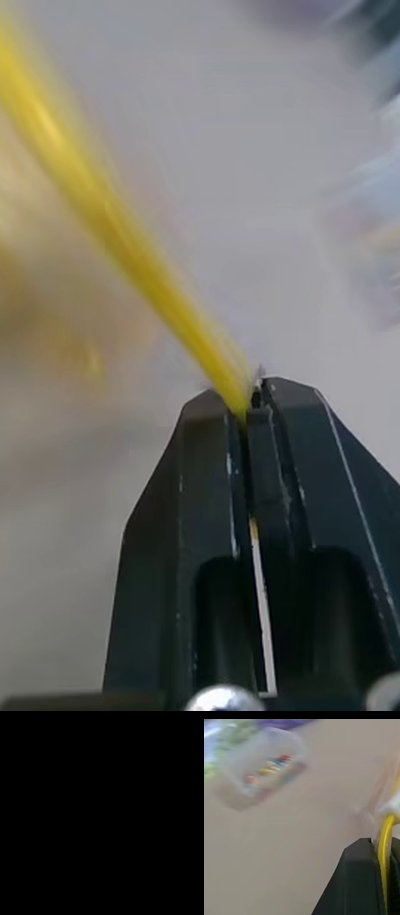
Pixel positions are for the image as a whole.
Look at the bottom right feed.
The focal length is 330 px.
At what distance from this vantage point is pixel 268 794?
1.261 ft

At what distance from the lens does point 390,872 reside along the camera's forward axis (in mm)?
76

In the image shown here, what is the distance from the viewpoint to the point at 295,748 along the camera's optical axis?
42.0 centimetres

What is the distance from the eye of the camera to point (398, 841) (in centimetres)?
8.4

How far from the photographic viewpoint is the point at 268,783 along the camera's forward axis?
39.5cm

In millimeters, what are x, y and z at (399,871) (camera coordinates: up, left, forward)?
(-12, -22, 72)

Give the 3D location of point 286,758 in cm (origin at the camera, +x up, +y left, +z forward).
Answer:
(7.4, 1.9, 42.0)

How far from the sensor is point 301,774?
0.38 meters

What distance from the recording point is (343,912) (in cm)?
6.3

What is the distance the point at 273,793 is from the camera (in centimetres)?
38.1

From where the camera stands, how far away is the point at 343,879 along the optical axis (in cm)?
7.2
